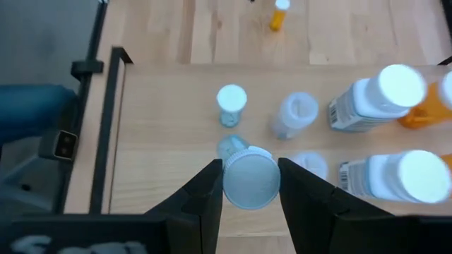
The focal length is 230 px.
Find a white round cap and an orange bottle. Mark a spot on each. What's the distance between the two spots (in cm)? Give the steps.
White round cap: at (251, 175), depth: about 9.7 cm
Orange bottle: at (432, 112), depth: about 22.3 cm
Difference across the image: about 19.5 cm
Depth difference = 22.3 - 9.7 = 12.6 cm
Distance = sqrt(difference across the image^2 + depth difference^2) = sqrt(19.5^2 + 12.6^2) = 23.2 cm
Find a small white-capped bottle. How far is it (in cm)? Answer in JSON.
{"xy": [378, 99], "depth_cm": 19.0}
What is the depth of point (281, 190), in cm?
9.6
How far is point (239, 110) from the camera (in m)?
0.203
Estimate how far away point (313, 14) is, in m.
0.476
